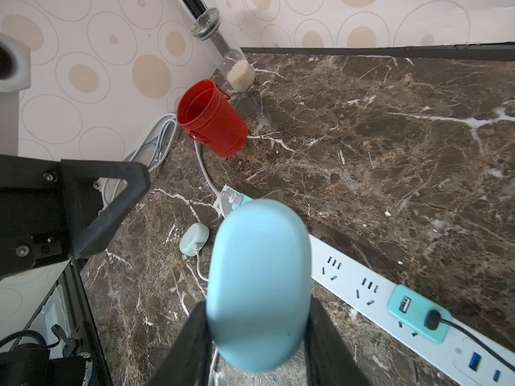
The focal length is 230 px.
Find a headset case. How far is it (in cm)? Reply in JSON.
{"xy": [259, 286], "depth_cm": 8.1}
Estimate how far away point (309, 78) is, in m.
0.46
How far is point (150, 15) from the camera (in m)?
0.57
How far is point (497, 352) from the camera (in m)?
0.18
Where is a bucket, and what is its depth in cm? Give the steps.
Pixel: (211, 119)
Edge pixels: (184, 95), (243, 145)
Size in pixels = √((243 − 184)² + (145 − 95)²) = 77 px
Actual size ≈ 14.9 cm
Distance from the camera = focal length × actual size ÷ size in pixels = 230 × 14.9 ÷ 77 = 44.5 cm
